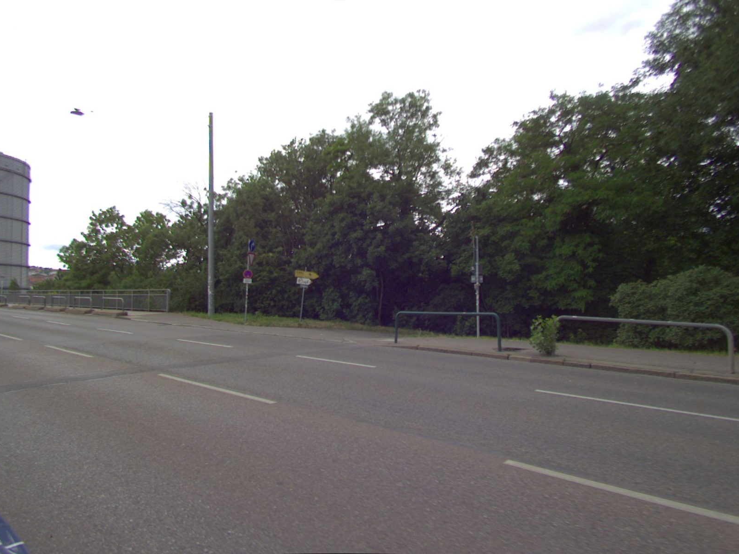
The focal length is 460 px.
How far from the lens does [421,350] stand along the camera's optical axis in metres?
11.7

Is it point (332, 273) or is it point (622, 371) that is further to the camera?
point (332, 273)

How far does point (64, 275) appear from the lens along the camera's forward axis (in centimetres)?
3928

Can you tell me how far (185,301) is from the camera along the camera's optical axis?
27.2 metres

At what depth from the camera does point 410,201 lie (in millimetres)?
25523

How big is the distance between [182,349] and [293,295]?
54.4 ft

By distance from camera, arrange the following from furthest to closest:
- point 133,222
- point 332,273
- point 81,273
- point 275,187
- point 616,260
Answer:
1. point 133,222
2. point 81,273
3. point 275,187
4. point 332,273
5. point 616,260

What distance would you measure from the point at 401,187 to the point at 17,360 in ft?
61.8

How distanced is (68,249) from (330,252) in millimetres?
30322

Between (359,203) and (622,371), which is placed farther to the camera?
(359,203)

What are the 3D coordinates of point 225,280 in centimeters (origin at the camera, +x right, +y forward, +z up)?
(-874, 2743, -22)

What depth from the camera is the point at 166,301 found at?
25.7 m

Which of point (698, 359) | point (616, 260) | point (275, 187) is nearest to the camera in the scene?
point (698, 359)

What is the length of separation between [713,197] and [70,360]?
71.8 feet

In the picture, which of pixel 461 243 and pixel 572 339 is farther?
pixel 461 243

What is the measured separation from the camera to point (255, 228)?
28976 mm

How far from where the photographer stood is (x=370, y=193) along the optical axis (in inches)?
962

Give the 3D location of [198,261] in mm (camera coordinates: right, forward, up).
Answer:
(-12657, 33300, 1112)

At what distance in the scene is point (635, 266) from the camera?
23.6 meters

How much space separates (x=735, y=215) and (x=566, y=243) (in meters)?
6.61

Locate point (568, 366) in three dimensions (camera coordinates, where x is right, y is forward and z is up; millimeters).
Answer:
(4039, 9641, -1769)

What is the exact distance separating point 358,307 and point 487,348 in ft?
47.5

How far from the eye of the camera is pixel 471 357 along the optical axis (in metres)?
10.8
